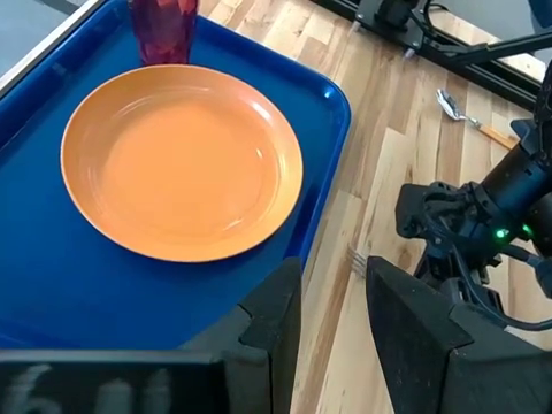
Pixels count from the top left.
the plate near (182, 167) side-to-side offset from the gripper axis	150 millimetres left
the translucent dark-red plastic cup alignment move from the gripper axis	171 millimetres left / 96 millimetres up
camera-to-plate distance	424 millimetres
the translucent dark-red plastic cup depth from viewpoint	440 millimetres
